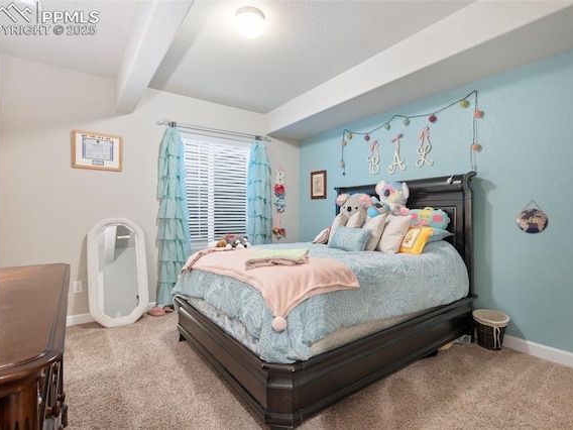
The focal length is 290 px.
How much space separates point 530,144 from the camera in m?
2.27

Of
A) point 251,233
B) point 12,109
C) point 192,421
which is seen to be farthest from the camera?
point 251,233

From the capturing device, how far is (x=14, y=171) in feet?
9.36

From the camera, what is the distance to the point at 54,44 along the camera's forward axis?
263 cm

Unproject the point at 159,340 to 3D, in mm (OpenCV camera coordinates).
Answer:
(-1120, 1115, 2620)

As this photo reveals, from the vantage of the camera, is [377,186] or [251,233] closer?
[377,186]

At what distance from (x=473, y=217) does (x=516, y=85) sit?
114 centimetres

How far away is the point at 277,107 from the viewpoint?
4072 millimetres

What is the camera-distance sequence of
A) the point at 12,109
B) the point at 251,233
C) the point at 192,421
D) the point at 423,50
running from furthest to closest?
the point at 251,233
the point at 12,109
the point at 423,50
the point at 192,421

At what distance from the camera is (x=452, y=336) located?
235 cm

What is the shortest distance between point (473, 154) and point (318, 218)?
86.9 inches

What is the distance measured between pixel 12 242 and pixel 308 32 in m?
3.31

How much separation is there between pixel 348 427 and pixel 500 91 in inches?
110

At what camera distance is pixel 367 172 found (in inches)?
141

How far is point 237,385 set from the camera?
171 cm

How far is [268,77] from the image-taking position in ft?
10.3

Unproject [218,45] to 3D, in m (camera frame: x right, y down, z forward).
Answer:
(-0.59, -1.47, 2.55)

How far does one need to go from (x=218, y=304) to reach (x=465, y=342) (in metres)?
2.14

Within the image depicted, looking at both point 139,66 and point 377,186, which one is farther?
point 377,186

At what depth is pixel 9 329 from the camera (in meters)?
0.69

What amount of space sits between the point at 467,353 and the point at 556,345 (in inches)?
24.5

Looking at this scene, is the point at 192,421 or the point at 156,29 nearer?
the point at 192,421

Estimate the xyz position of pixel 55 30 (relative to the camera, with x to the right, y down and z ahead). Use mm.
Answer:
(-1880, -1505, 2439)
